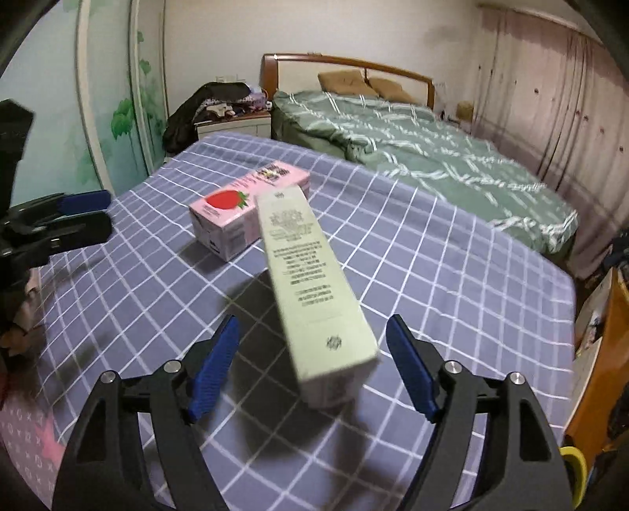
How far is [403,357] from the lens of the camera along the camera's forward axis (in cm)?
8.9

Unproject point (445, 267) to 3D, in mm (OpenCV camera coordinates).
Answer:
(128, 10, 207)

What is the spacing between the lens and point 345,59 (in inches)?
66.58

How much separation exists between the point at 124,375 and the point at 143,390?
10.4 cm

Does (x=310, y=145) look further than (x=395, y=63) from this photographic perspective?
No

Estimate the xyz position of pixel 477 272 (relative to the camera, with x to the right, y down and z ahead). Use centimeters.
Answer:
(16.5, 1.5, 20.1)

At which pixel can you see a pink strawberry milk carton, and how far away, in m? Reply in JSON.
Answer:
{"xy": [246, 208], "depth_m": 0.187}

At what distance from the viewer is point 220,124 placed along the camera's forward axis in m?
1.516

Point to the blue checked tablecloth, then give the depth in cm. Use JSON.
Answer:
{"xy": [452, 252], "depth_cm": 21.8}

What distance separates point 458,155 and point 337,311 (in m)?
1.414

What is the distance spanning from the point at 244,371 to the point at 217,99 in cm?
193.6

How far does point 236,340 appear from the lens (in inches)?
4.16

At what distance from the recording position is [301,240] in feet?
0.381

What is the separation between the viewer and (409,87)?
6.594 feet

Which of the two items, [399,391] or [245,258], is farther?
[245,258]

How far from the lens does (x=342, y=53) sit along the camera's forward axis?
1.680 metres

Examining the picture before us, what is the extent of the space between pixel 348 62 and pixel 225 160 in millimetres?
2229

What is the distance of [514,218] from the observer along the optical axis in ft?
1.986

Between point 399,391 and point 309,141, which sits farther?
point 309,141

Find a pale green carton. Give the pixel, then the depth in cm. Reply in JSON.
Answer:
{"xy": [311, 275], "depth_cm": 10.1}

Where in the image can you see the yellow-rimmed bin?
(576, 468)
